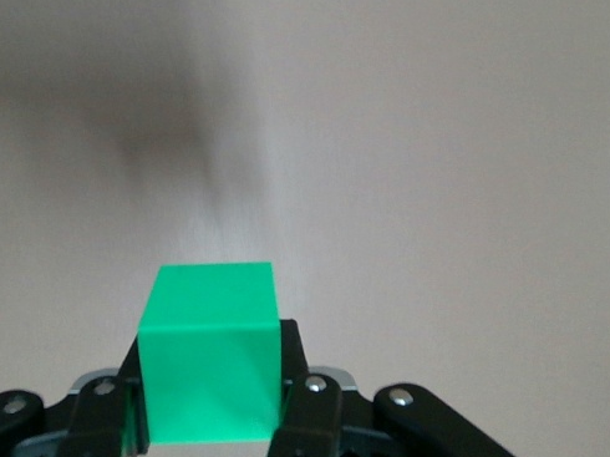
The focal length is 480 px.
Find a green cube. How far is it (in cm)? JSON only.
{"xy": [208, 329], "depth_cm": 12.0}
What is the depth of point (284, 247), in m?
0.286
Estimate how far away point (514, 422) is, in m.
0.317
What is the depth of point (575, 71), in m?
0.301
